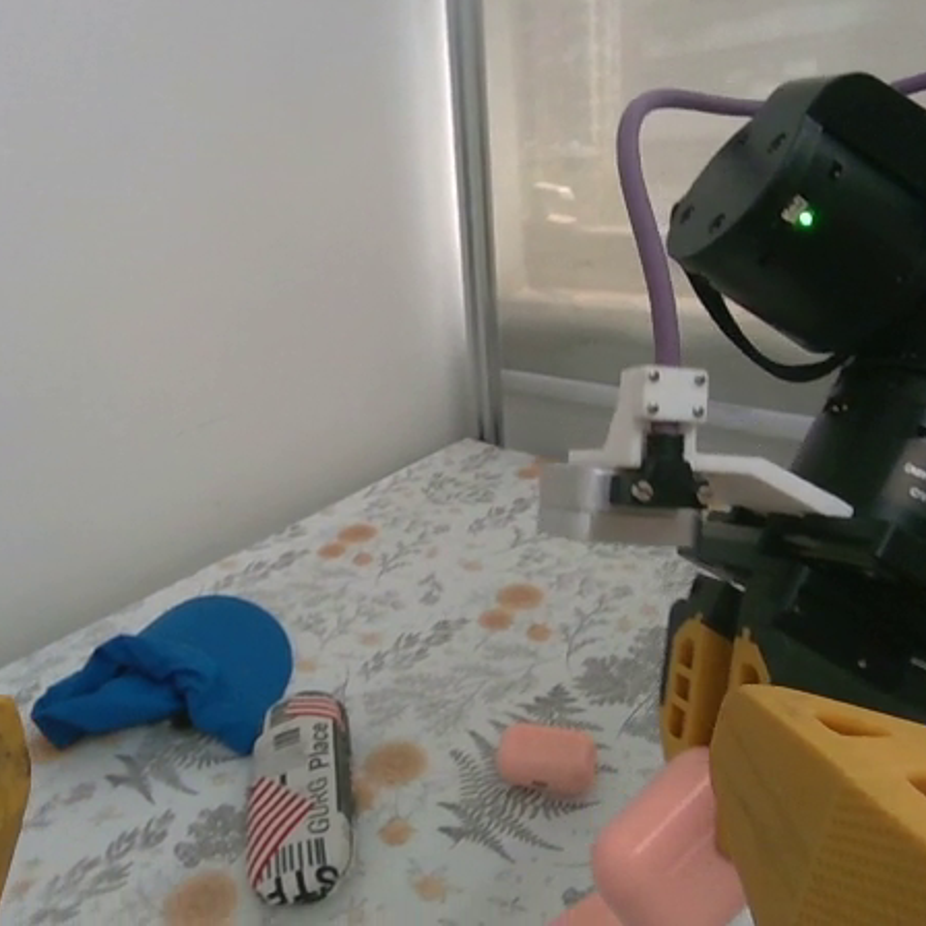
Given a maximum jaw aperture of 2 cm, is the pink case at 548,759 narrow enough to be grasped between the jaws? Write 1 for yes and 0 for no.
0
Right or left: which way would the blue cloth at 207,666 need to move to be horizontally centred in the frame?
Right
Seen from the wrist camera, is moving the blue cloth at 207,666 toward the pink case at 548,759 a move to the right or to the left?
Right
